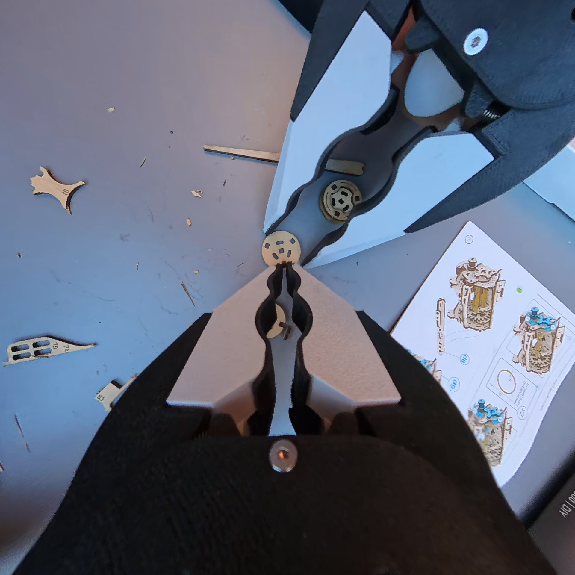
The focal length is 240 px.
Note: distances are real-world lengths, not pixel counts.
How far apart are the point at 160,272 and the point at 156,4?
0.531 ft

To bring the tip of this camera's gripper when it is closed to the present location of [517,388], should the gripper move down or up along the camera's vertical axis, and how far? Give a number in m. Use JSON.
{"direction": "down", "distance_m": 0.090}

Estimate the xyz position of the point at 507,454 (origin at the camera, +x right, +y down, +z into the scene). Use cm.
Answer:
(16.4, 12.5, 18.0)

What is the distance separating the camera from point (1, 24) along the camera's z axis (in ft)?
0.45

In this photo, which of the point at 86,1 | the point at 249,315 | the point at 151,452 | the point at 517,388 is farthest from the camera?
the point at 517,388

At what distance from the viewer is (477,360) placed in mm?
178

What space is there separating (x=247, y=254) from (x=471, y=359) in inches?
7.06

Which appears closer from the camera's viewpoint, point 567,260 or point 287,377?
point 287,377

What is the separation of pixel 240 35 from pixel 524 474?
376 mm

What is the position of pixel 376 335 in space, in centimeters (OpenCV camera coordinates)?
(3.1, 1.7, 8.5)

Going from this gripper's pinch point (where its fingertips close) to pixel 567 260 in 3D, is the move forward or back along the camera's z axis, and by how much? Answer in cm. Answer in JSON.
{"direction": "forward", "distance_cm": 3.3}

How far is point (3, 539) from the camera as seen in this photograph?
147mm

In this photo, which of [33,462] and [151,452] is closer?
[151,452]

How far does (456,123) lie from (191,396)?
0.457ft

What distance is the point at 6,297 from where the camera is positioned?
14.3 cm

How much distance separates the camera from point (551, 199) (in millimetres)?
178

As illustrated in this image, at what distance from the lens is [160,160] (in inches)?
5.91

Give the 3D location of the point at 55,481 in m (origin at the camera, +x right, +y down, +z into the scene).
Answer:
(-0.144, 0.120, 0.150)

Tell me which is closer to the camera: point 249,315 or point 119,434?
point 119,434

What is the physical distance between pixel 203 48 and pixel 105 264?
14.7 centimetres

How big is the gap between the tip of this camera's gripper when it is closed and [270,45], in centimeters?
14.2

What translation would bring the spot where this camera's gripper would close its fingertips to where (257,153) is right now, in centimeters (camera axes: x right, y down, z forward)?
(-1.8, -7.2, 0.1)

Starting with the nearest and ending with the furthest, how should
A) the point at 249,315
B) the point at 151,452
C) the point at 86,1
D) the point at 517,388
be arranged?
the point at 151,452 < the point at 249,315 < the point at 86,1 < the point at 517,388

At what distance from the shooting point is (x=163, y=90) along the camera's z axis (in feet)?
0.49

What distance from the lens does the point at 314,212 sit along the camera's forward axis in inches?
6.39

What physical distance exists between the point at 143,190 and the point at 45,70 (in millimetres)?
84

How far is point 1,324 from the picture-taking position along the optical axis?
14.3 cm
